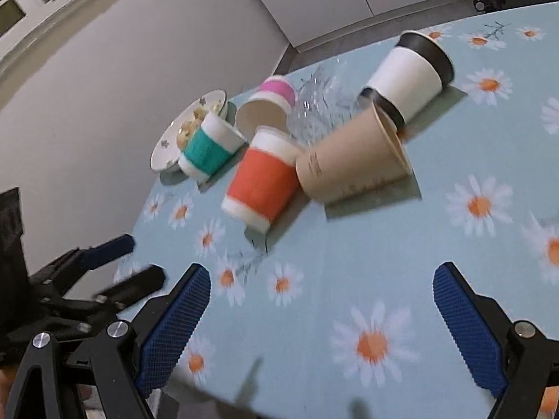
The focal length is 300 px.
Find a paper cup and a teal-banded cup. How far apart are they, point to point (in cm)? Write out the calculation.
Paper cup: at (264, 185), depth ≈ 28.4 cm
Teal-banded cup: at (214, 143), depth ≈ 40.0 cm
Offset across the image ≈ 11.0 cm
Depth offset = 40.0 - 28.4 = 11.6 cm
Straight-line distance = √(offset across the image² + depth offset²) = √(11.0² + 11.6²) = 16.0 cm
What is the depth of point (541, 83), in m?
0.242
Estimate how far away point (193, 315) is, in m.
0.095
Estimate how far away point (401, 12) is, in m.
1.350
